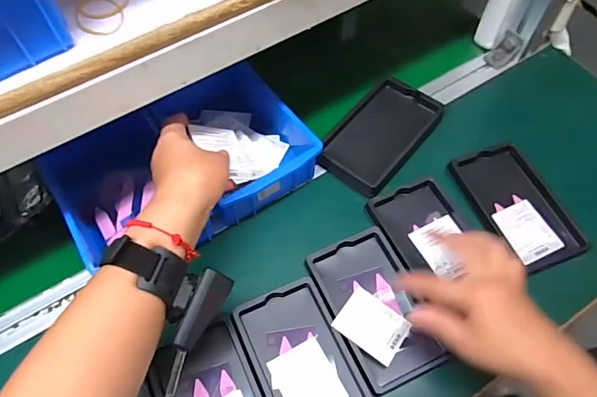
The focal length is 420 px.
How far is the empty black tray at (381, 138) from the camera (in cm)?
52.8
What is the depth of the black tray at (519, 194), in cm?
50.6
